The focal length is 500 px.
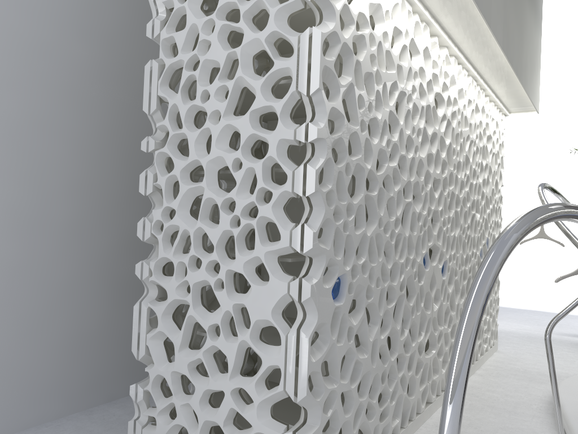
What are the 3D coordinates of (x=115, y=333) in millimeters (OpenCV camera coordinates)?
(-1459, 983, 4222)

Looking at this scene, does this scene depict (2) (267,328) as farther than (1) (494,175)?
No

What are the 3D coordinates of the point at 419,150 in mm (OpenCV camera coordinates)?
(976, -500, 3739)

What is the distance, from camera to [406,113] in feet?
11.7

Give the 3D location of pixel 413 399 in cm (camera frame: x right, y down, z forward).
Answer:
(94, 138, 377)

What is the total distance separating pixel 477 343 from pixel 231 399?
3869 mm

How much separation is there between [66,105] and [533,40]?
5.11 meters

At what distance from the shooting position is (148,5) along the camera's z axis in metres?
4.42

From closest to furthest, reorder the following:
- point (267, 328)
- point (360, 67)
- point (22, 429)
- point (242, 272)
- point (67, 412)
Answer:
point (242, 272) < point (360, 67) < point (267, 328) < point (22, 429) < point (67, 412)

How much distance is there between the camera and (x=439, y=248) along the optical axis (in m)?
4.25

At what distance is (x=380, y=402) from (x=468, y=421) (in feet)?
4.00

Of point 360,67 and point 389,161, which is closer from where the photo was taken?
point 360,67

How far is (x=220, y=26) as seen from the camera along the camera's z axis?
2.80 m

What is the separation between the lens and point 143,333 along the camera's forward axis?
3.05 metres

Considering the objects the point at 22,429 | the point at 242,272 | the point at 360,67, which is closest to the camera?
the point at 242,272

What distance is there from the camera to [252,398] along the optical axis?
259 cm

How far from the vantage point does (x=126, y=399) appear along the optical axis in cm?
426

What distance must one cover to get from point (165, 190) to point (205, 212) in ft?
1.09

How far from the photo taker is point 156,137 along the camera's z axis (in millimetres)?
3105

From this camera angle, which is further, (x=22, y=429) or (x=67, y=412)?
(x=67, y=412)

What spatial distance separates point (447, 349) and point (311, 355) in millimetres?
2509

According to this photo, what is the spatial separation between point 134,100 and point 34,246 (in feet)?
4.88

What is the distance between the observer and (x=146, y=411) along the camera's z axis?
3036mm
